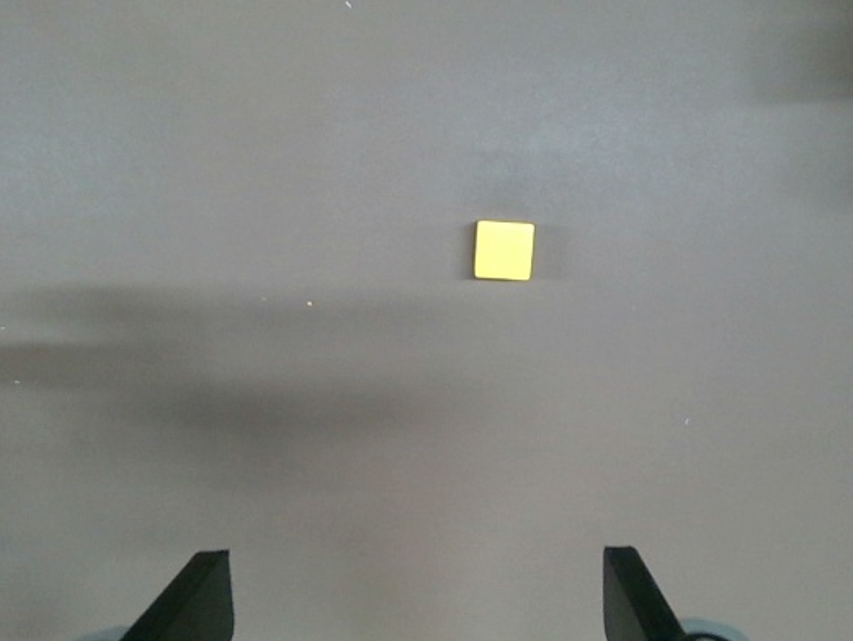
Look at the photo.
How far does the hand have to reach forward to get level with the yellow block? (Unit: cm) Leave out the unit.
41
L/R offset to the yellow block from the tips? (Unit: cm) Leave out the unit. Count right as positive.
+5
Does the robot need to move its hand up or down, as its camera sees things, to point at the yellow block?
up
